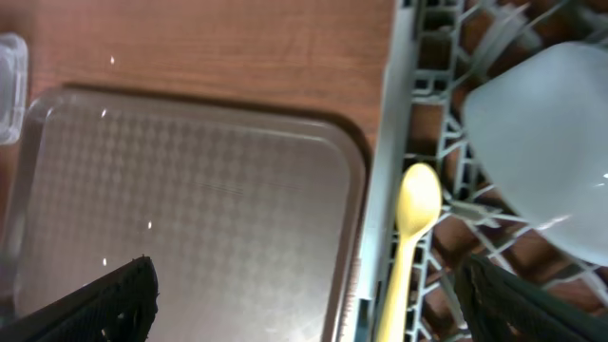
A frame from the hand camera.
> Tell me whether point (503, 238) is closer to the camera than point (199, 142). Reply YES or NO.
YES
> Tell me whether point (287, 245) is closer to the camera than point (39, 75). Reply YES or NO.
YES
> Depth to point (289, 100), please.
11.4 inches
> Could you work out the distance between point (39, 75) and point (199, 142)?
10.0 inches
